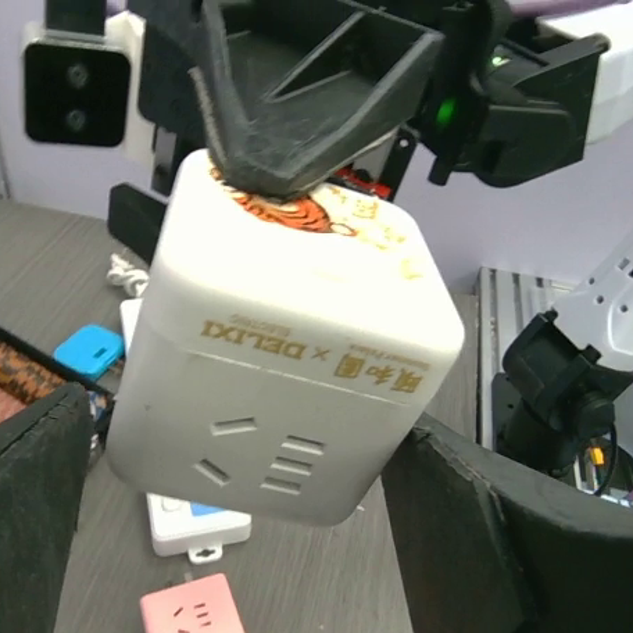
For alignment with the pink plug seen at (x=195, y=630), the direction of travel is left.
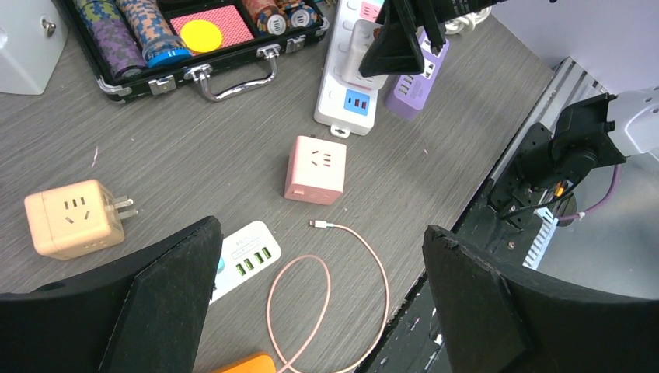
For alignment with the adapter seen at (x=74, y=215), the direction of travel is left.
